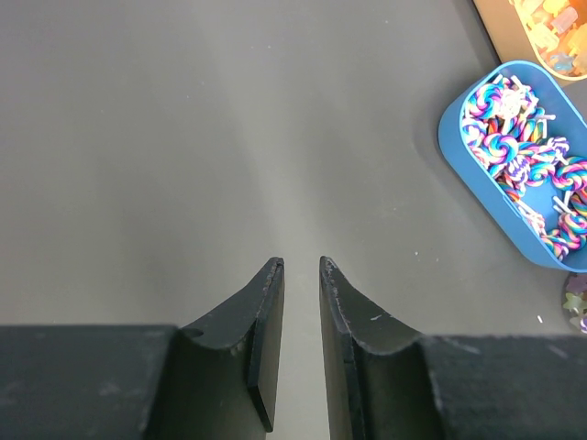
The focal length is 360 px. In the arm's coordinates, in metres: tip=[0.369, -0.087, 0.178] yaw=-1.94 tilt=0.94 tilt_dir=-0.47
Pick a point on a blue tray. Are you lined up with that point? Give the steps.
Blue tray: at (570, 126)
Going straight down, the gripper lands at: (276, 255)
Error right in the picture ≈ 0.258 m
Error up in the picture ≈ 0.113 m
Picture right, in the arm's axes = (cos(yaw), sin(yaw)) = (cos(-1.94), sin(-1.94)) = (-0.361, -0.933)
Picture up, in the arm's axes = (-sin(yaw), cos(yaw)) = (0.933, -0.361)
Move = error right × picture right + error up × picture up = 0.258 × (-0.361, -0.933) + 0.113 × (0.933, -0.361) = (0.012, -0.282) m
New position = tip + move = (0.369, -0.087) + (0.012, -0.282) = (0.381, -0.369) m
Length of the move = √(0.012² + (-0.282)²) = 0.282 m
Lined up (within 0.02 m)? 0.282 ≥ 0.02, so no
